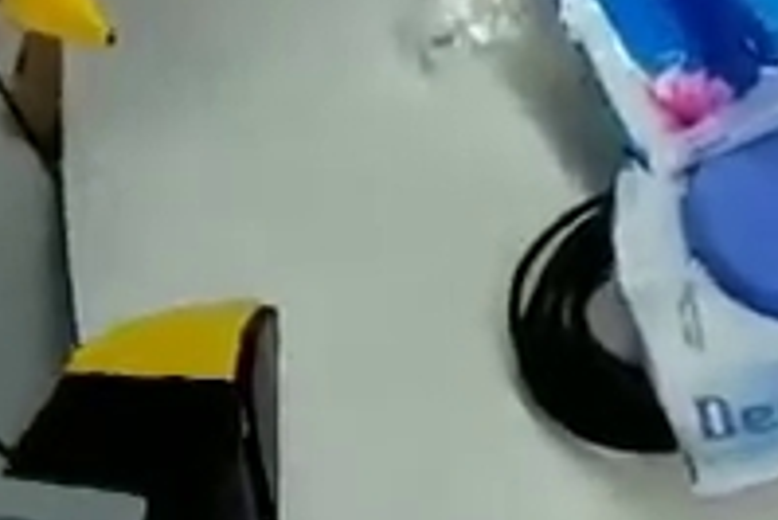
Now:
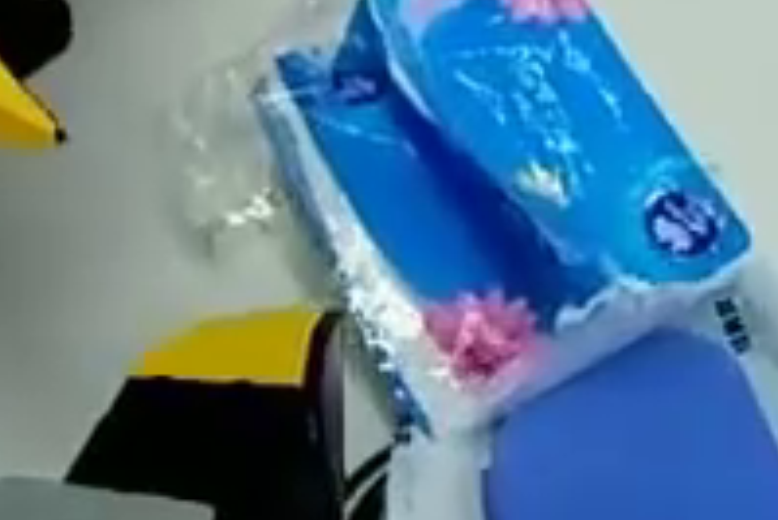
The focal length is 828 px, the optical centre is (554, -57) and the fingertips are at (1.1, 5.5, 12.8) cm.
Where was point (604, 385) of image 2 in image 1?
[770, 155]
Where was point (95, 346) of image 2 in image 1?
[314, 129]
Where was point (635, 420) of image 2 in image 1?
out of view
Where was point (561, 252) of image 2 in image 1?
[753, 50]
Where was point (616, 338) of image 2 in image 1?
out of view
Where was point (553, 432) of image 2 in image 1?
[733, 178]
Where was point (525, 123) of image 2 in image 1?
out of view
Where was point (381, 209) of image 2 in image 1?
[620, 5]
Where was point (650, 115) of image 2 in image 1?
out of view
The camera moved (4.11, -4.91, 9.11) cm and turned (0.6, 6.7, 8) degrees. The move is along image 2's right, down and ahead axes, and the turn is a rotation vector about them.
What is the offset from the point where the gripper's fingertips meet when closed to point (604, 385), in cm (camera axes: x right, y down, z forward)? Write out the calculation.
Match in image 1: (770, 155)
Lens distortion: too large to triangulate
Estimated depth ≈ 19.6 cm
Right of the camera ≈ 1.3 cm
Down from the camera ≈ 11.7 cm
Offset = (right, down, depth) − fingertips = (1.3, 11.7, 19.6) − (1.1, 5.5, 12.8) = (0.2, 6.2, 6.8) cm
If I closed now, would that point be between the fingertips? no
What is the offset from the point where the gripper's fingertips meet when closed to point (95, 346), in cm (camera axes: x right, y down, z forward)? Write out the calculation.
Match in image 1: (314, 129)
Lens distortion: too large to triangulate
Estimated depth ≈ 26.8 cm
Right of the camera ≈ -18.6 cm
Down from the camera ≈ 16.4 cm
Offset = (right, down, depth) − fingertips = (-18.6, 16.4, 26.8) − (1.1, 5.5, 12.8) = (-19.7, 10.9, 14.0) cm
If I closed now, would that point be between the fingertips? no
